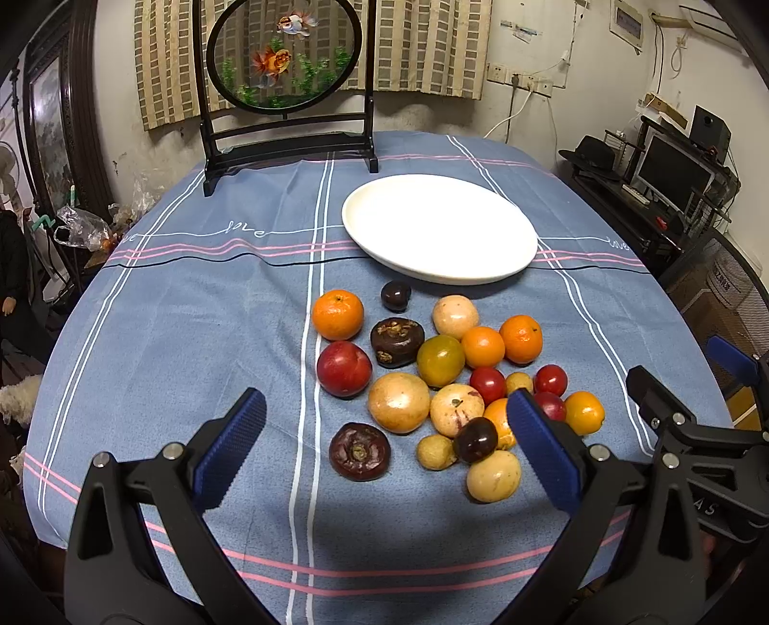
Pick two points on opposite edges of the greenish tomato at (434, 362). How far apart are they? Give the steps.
Real span: about 3.9 cm
Endpoints: (418, 369), (463, 351)
Span in pixels = sqrt((463 - 418)^2 + (369 - 351)^2) = 48 px
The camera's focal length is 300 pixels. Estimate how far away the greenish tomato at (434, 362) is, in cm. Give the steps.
Distance from the camera = focal length * real span / span in pixels = 300 * 3.9 / 48 = 24.4 cm
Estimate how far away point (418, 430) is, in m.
0.209
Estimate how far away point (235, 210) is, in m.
0.423
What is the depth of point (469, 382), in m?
0.222
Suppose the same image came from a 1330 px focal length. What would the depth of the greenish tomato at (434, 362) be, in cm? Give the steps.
Distance from the camera = focal length * real span / span in pixels = 1330 * 3.9 / 48 = 108.1 cm
